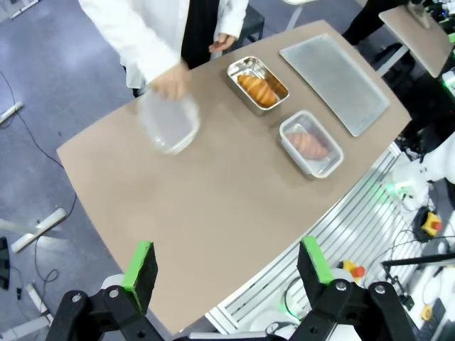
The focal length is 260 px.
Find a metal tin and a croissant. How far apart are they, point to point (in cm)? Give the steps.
Metal tin: pixel (250, 65), depth ≈ 78.5 cm
Croissant: pixel (257, 87), depth ≈ 73.6 cm
Offset across the image ≈ 9.3 cm
Depth offset = 78.5 − 73.6 = 4.9 cm
Distance = √(offset across the image² + depth offset²) = √(9.3² + 4.9²) = 10.5 cm
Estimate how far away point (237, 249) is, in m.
0.634
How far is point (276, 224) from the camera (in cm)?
67.0
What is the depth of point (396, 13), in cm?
141.5
